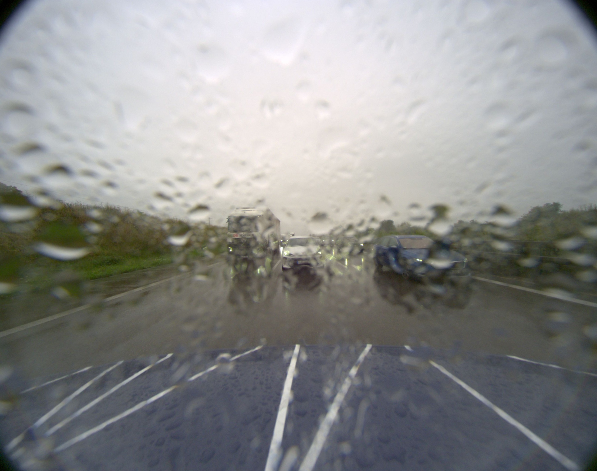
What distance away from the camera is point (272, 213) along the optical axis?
20.3 metres

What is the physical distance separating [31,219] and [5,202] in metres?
1.27

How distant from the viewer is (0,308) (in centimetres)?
612

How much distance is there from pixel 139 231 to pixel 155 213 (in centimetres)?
818

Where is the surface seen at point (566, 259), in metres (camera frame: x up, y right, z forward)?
(-0.76, 8.51, 6.71)

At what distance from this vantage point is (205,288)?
7.22 metres

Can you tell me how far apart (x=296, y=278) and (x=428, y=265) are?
460 centimetres

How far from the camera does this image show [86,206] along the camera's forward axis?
18639 millimetres

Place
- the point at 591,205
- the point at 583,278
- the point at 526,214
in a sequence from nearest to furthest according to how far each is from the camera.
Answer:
the point at 583,278
the point at 591,205
the point at 526,214

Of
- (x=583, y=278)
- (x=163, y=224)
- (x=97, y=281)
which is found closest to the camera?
(x=583, y=278)

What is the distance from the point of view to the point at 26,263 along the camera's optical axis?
9.70 m

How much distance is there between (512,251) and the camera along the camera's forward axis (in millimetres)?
8619

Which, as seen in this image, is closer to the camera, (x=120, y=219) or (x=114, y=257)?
(x=114, y=257)

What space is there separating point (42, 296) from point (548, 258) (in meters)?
16.6

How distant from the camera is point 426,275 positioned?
628 cm

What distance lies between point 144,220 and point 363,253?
74.2 ft

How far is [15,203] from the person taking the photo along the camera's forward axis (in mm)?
13055

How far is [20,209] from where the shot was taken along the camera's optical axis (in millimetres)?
12144

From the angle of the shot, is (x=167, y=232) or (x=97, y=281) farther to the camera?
(x=167, y=232)

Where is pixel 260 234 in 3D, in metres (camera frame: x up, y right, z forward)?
(0.05, -2.61, 14.41)

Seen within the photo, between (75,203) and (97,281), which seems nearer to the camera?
(97,281)

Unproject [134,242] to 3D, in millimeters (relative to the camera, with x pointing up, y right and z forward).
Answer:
(-564, -13209, 17015)

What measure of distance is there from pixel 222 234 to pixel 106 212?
799 inches
